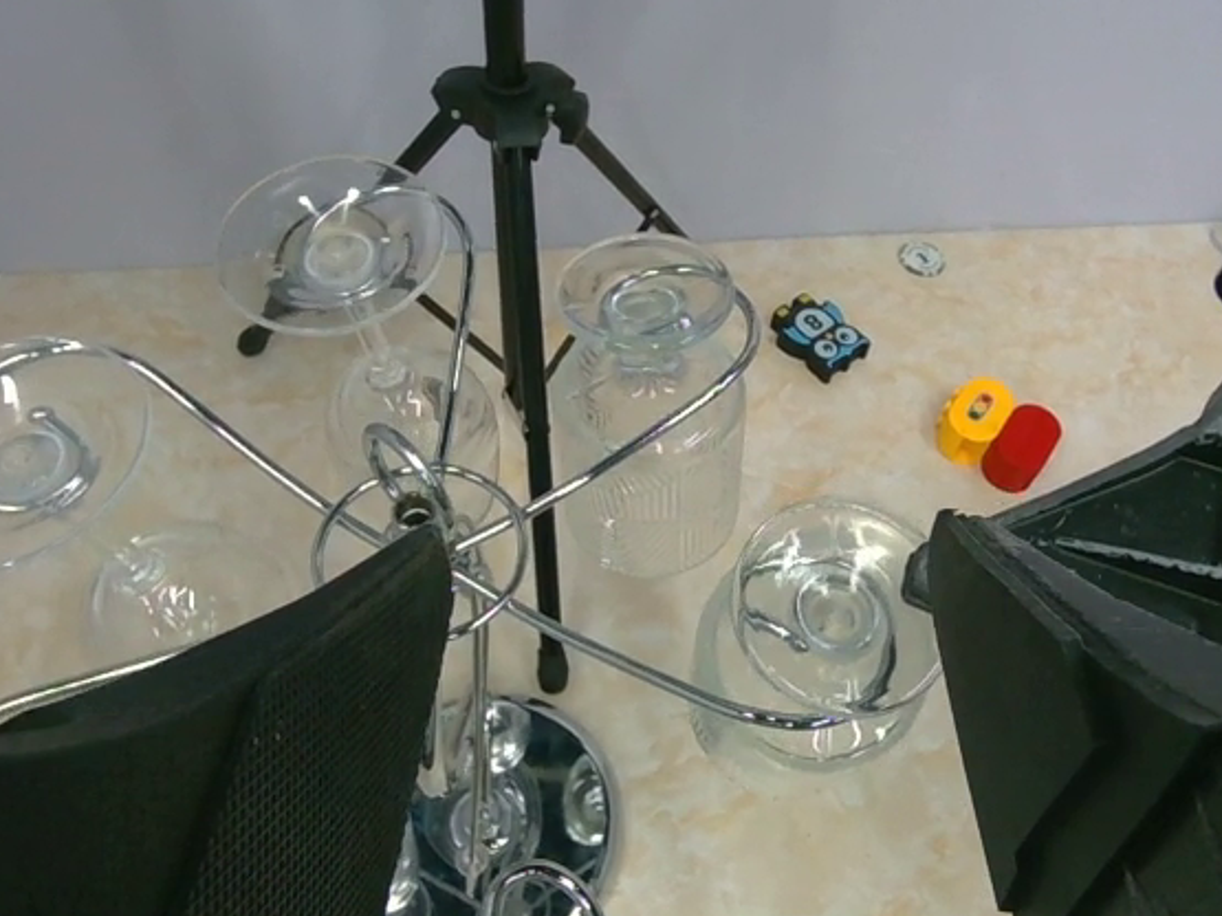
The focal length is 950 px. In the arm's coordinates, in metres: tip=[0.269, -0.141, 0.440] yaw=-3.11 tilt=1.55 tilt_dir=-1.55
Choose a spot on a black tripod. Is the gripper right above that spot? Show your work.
Black tripod: at (509, 97)
Spot straight below the gripper: below the image
Gap right in the image ≈ -0.075 m
Gap up in the image ≈ 0.328 m
Image right, in the arm's axes = (cos(yaw), sin(yaw)) = (cos(-3.11), sin(-3.11)) = (-1.000, -0.032)
Image up, in the arm's axes = (-sin(yaw), cos(yaw)) = (0.032, -1.000)
Move = gap right * image right + gap up * image up = -0.075 * (-1.000, -0.032) + 0.328 * (0.032, -1.000) = (0.085, -0.326) m
New position = tip + move = (0.269, -0.141) + (0.085, -0.326) = (0.354, -0.467) m
Distance to move = sqrt(0.085^2 + (-0.326)^2) = 0.337 m
Lined up (within 0.02 m)? 0.337 >= 0.02, so no
